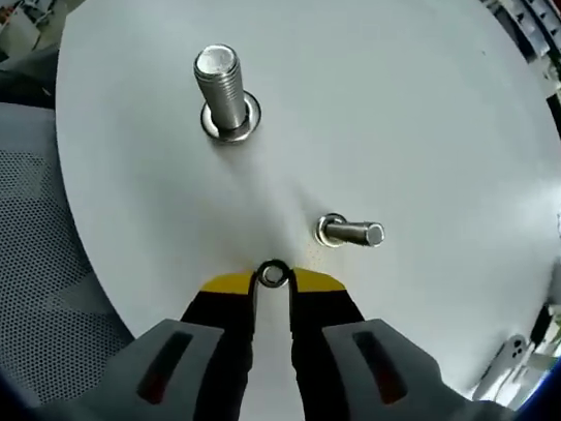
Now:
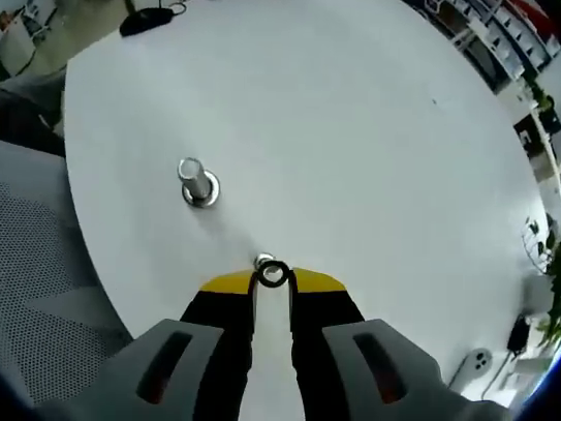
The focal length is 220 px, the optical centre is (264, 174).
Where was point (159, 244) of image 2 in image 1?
[166, 203]
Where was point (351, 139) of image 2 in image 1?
[414, 69]
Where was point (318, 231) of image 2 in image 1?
[393, 178]
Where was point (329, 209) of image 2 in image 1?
[402, 149]
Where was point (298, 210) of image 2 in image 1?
[366, 148]
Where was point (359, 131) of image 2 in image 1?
[419, 63]
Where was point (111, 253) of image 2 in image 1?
[102, 222]
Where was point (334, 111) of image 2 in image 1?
[389, 37]
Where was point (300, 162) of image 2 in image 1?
[361, 87]
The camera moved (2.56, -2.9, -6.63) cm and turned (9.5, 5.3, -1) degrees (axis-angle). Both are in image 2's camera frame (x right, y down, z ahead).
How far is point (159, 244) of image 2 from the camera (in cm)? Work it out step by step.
Same point in image 1: (166, 203)
Lens distortion: too large to triangulate
Depth by eye ≈ 18.9 cm
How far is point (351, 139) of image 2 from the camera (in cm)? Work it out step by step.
Same point in image 1: (414, 69)
Lens distortion: too large to triangulate
Depth by eye ≈ 25.7 cm
